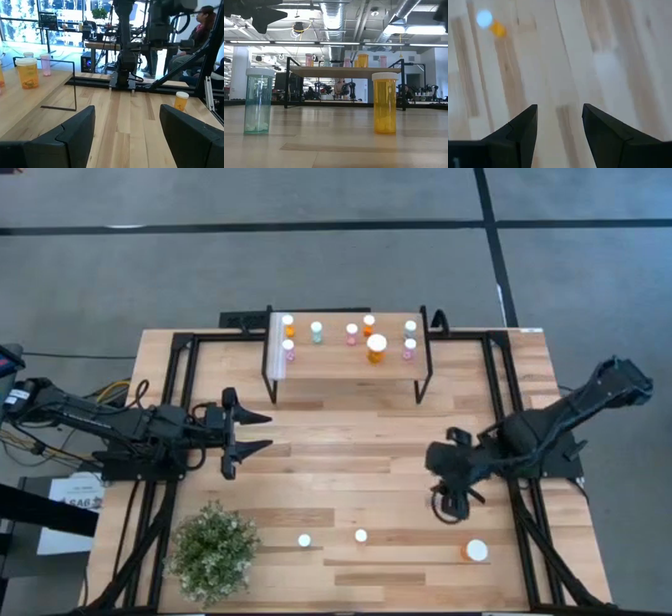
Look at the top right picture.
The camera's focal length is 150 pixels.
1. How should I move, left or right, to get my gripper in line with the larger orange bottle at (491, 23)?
Left.
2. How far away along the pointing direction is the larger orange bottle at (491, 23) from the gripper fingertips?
About 16.1 cm.
